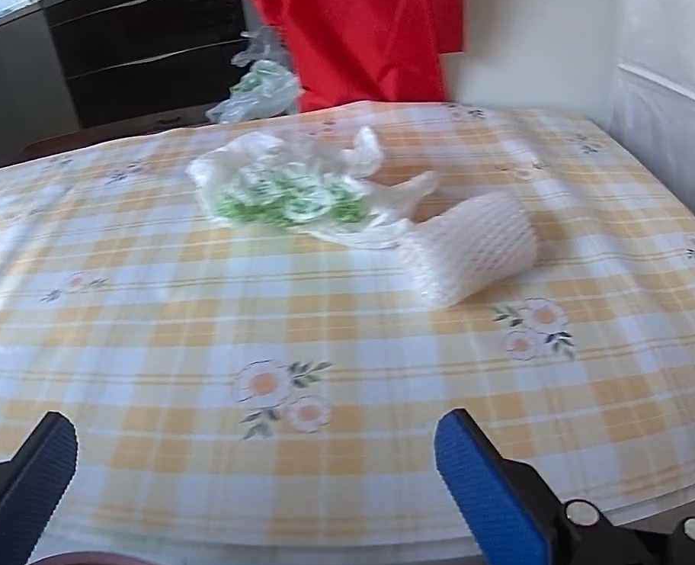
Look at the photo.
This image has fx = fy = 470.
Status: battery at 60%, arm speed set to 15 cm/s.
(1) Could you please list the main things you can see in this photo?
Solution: Tablecloth, plastic bags, white foam netting, red fabric, gripper fingers
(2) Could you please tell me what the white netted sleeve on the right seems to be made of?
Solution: It seems to be made of soft plastic foam.
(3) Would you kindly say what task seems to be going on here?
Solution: A gripper seems to be approaching some light packaging on a table, perhaps to pick it up or tidy it away.
(4) Need depth of the crumpled plastic bag at (x=288, y=190) from the camera. Tell me briefly.
Solution: 370 millimetres from the camera.
(5) How far into the scene is the checked table at (x=181, y=335), counting from the camera? Tell me briefly.
Solution: Roughly 335 millimetres.
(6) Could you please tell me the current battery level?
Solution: 60%
